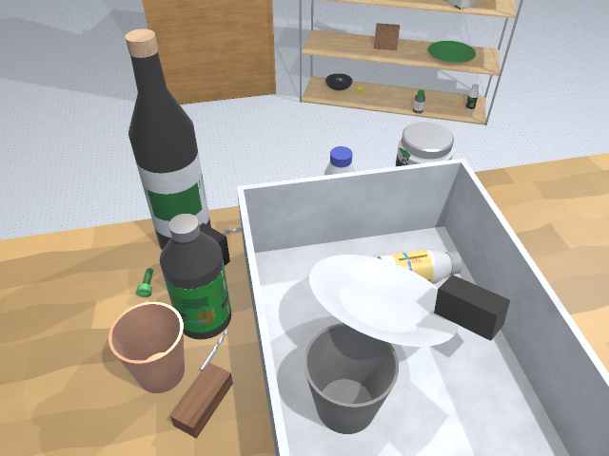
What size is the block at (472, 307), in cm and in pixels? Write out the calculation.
Actual size ~ 7.0 cm
Edge pixels: (437, 292), (503, 321)
Size in the image = sqrt((503 - 437)**2 + (321 - 292)**2) = 72 px
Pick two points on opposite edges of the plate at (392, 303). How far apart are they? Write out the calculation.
Actual size ~ 16.5 cm
Edge pixels: (309, 275), (458, 325)
Size in the image = sqrt((458 - 309)**2 + (325 - 275)**2) = 157 px
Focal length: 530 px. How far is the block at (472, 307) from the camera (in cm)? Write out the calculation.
Depth = focal length * actual size / size in the image = 530 * 7.0 / 72 = 51.5 cm
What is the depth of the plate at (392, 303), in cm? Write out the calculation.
Depth = focal length * actual size / size in the image = 530 * 16.5 / 157 = 55.7 cm
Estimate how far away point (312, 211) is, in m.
0.697
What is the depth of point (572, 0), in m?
3.342
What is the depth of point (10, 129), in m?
2.319
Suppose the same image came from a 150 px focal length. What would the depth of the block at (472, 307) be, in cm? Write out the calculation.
Depth = focal length * actual size / size in the image = 150 * 7.0 / 72 = 14.6 cm
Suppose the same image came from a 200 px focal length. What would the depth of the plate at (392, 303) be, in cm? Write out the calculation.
Depth = focal length * actual size / size in the image = 200 * 16.5 / 157 = 21.0 cm
